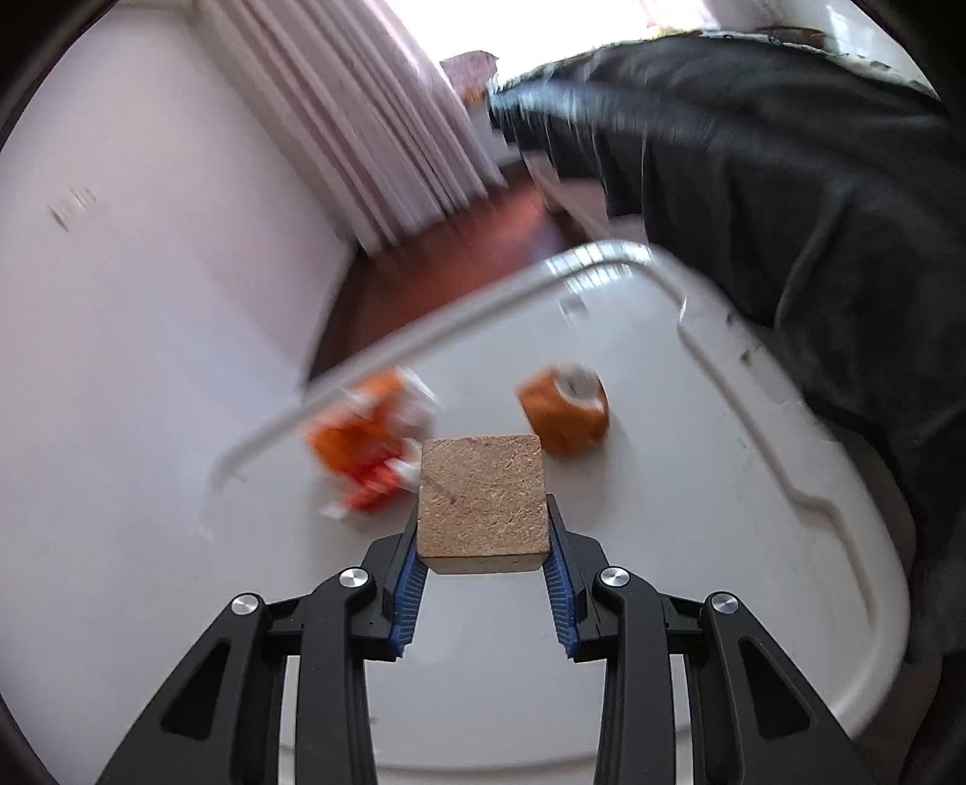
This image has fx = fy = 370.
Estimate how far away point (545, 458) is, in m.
0.240
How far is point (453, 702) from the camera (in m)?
0.167
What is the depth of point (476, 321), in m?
0.358
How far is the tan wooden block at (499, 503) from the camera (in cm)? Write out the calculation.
Actual size ~ 3.3 cm
Edge pixels: (419, 507), (545, 502)
Apparent size = sqrt((545 - 419)**2 + (507 - 502)**2) = 126 px
Depth = focal length * actual size / apparent size = 370 * 3.3 / 126 = 9.7 cm
